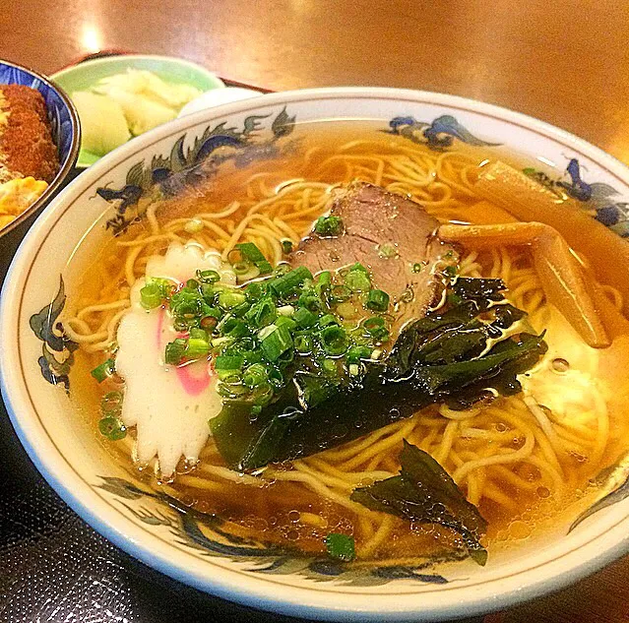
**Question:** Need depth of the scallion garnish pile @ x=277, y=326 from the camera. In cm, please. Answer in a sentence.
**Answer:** The range from the camera to the scallion garnish pile @ x=277, y=326 is 29.8 centimeters.

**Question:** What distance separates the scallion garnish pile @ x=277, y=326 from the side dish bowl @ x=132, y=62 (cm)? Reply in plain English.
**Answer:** Straight-line distance, the scallion garnish pile @ x=277, y=326 to the side dish bowl @ x=132, y=62: 22.5 centimeters.

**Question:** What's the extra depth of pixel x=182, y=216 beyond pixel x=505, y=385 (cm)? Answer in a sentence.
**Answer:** The extra depth of pixel x=182, y=216 over pixel x=505, y=385 is 5.6 centimeters.

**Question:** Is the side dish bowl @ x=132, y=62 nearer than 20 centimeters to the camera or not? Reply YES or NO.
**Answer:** NO

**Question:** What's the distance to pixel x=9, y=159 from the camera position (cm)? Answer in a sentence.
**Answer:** Measured from the camera, pixel x=9, y=159 is 36.7 centimeters away.

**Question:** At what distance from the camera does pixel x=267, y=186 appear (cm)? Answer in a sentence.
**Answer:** The distance from the camera to pixel x=267, y=186 is 38.0 centimeters.

